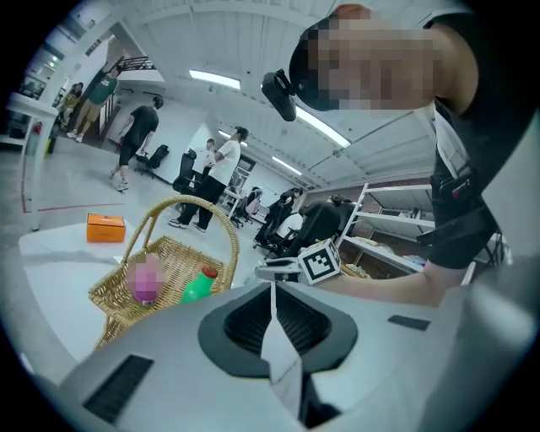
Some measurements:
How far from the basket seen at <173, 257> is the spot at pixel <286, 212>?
Around 2.19 m
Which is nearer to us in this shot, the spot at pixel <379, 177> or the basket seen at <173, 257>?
The basket seen at <173, 257>
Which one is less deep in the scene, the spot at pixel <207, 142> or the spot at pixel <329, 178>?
The spot at pixel <207, 142>
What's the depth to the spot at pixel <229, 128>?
Around 4.13 m
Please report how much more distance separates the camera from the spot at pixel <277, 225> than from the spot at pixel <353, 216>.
Around 0.53 m
